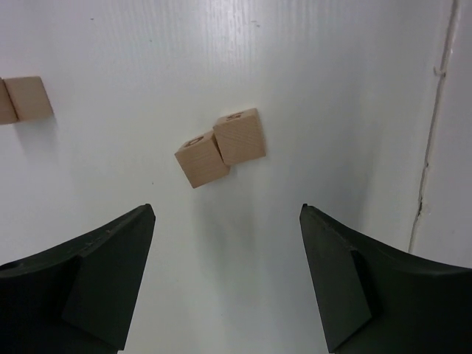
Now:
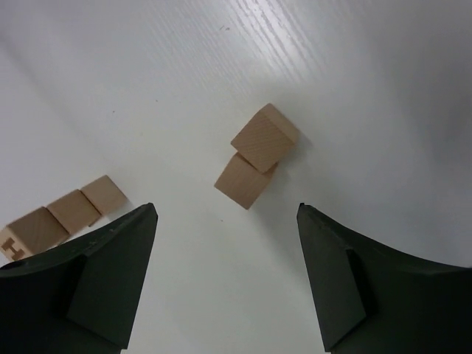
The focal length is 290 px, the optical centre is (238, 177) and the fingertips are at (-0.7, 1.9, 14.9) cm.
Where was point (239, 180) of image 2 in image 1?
[201, 161]
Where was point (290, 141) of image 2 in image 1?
[263, 151]
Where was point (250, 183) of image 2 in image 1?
[210, 168]
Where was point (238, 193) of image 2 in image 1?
[194, 171]
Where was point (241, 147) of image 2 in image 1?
[220, 135]
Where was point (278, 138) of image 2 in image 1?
[255, 144]
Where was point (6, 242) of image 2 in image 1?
out of view
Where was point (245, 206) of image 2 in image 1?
[193, 184]
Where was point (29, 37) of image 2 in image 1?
out of view
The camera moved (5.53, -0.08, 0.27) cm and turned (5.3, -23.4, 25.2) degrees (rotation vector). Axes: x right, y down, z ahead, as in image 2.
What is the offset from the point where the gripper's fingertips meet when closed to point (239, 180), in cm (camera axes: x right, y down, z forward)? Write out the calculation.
In image 1: (201, 161)
Lens distortion: small
With the camera's turn undone = (201, 161) rotated by (-5.3, 23.4, -25.2) degrees = (321, 179)
Disparity in x = 321 - 239 = 82 px
Pixels from centre = 321 - 238 = 83 px
Depth = (focal length · move right - pixels from centre · move ahead) / disparity = (290 · 5.53 - 83 · 0.27) / 82 = (1603.7 - 22.41) / 82 = 1581.29 / 82 = 19.3 cm
Right of the camera = (x - centre x) · depth / focal length = (239 - 238) · 19.3 / 290 = 0.1 cm
Down from the camera = (y - centre y) · depth / focal length = (180 - 177) · 19.3 / 290 = 0.2 cm
Offset = (right, down, depth) - fingertips = (0.1, 0.2, 19.3) - (-0.7, 1.9, 14.9) = (0.8, -1.7, 4.4) cm
Would the fingertips close on that exact spot? no
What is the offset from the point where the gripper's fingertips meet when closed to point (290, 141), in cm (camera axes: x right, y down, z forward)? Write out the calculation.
In image 1: (263, 151)
Lens distortion: small
With the camera's turn undone = (263, 151) rotated by (-5.3, 23.4, -25.2) degrees = (380, 139)
Disparity in x = 380 - 290 = 90 px
Pixels from centre = 380 - 238 = 142 px
Depth = (focal length · move right - pixels from centre · move ahead) / disparity = (290 · 5.53 - 142 · 0.27) / 90 = (1603.7 - 38.34) / 90 = 1565.36 / 90 = 17.4 cm
Right of the camera = (x - centre x) · depth / focal length = (290 - 238) · 17.4 / 290 = 3.1 cm
Down from the camera = (y - centre y) · depth / focal length = (141 - 177) · 17.4 / 290 = -2.2 cm
Offset = (right, down, depth) - fingertips = (3.1, -2.2, 17.4) - (-0.7, 1.9, 14.9) = (3.8, -4.1, 2.5) cm
Would the fingertips close on that exact spot? no
